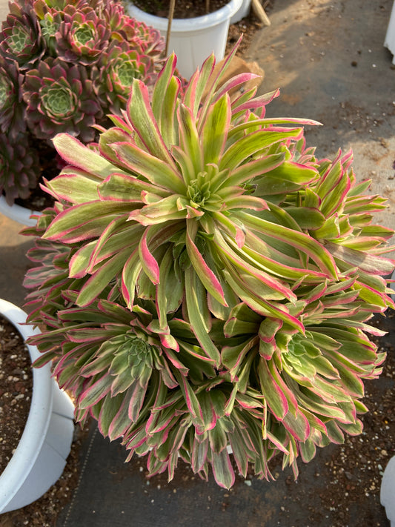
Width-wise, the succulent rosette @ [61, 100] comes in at 105 millimeters.
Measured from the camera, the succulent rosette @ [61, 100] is 815 millimeters away.
